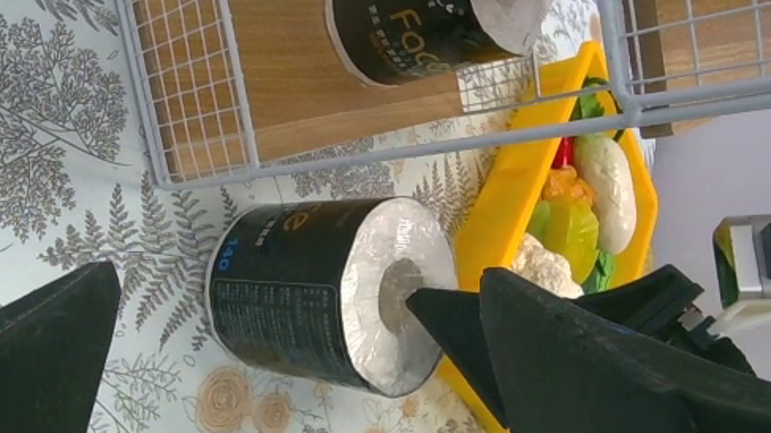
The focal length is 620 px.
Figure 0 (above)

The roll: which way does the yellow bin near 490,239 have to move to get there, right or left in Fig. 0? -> left
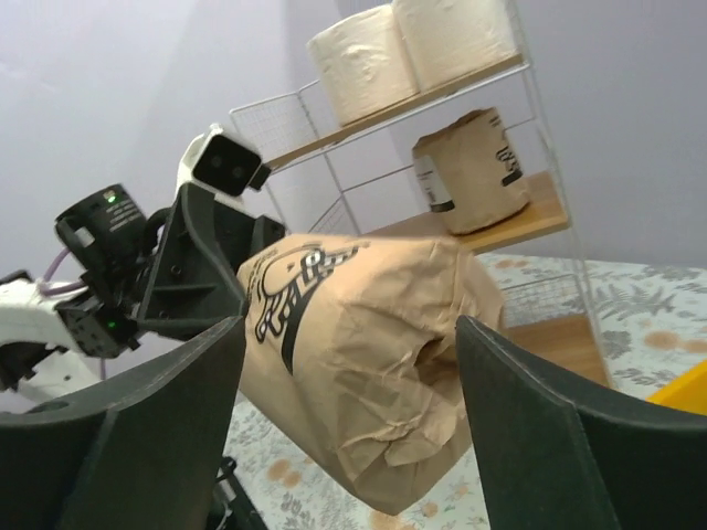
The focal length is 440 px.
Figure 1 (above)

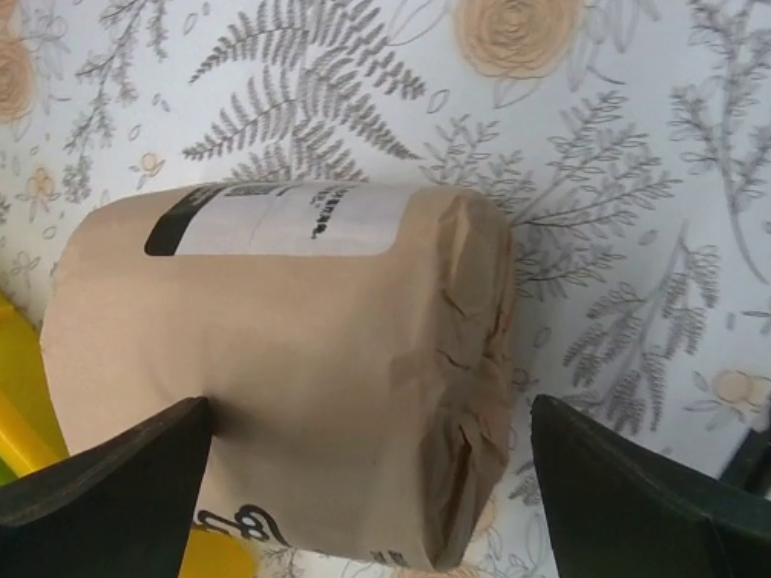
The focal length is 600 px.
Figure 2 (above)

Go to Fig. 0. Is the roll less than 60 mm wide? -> no
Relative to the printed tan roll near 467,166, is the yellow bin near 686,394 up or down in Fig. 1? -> down
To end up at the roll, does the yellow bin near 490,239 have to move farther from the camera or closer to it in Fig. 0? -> closer
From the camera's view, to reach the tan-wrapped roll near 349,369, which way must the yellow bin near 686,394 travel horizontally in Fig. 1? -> left
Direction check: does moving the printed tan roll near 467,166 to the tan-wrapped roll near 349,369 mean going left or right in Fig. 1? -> left
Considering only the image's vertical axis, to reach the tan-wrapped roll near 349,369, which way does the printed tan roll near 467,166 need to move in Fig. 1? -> down
